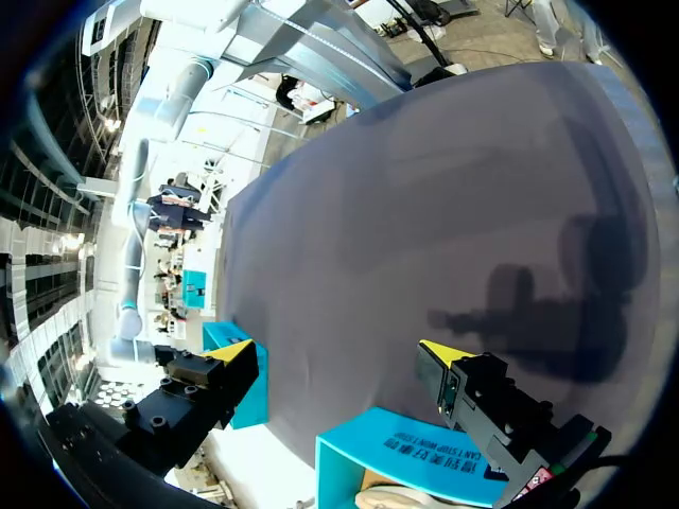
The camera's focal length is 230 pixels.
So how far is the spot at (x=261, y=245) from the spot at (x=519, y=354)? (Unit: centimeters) Roughly 75.9 cm in a straight line.
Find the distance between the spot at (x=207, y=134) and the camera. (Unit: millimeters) About 3055 mm.
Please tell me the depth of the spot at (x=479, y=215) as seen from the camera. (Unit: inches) I'd estimate 10.8 in.
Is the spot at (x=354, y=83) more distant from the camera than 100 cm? no
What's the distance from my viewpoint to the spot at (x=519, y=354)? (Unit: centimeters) Looks like 20.4 cm.
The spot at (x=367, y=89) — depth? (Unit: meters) The camera is 0.659 m from the spot at (x=367, y=89).
